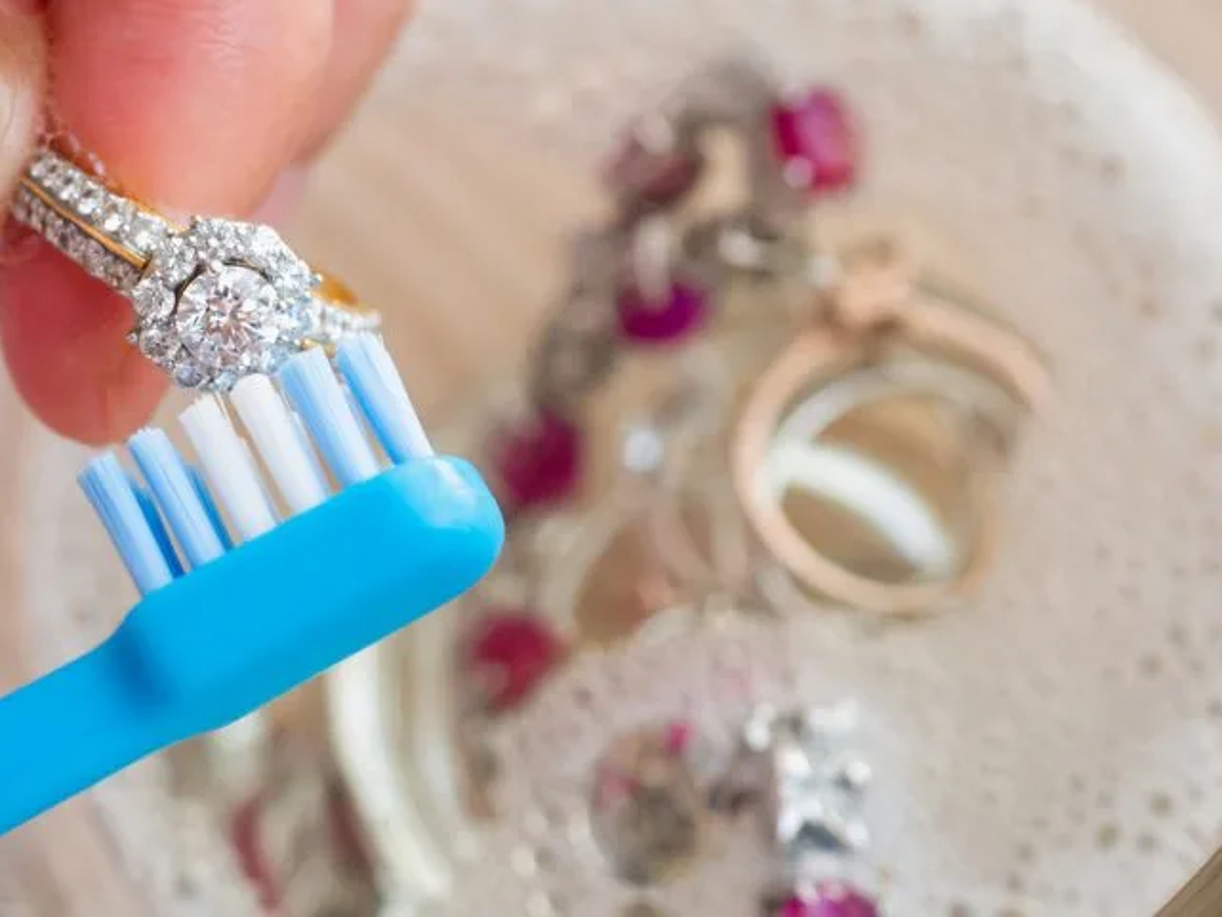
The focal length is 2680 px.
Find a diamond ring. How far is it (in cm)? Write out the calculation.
Position in the image: (187, 279)
Endpoints: (16, 193), (332, 346)
Apparent span = sqrt((332 - 16)^2 + (346 - 193)^2) = 351 px
Physical span: about 2.1 cm
Depth = focal length * physical span / apparent span = 2680 * 2.1 / 351 = 16.0 cm
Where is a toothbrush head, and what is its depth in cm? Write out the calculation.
Position in the image: (286, 529)
Endpoints: (119, 639), (427, 443)
Apparent span = sqrt((427 - 119)^2 + (639 - 443)^2) = 365 px
Physical span: about 2.0 cm
Depth = focal length * physical span / apparent span = 2680 * 2.0 / 365 = 14.7 cm
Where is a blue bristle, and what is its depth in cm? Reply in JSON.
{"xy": [126, 523], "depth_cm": 15.7}
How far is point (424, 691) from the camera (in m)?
0.233
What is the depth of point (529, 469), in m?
0.239
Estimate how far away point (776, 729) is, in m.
0.224
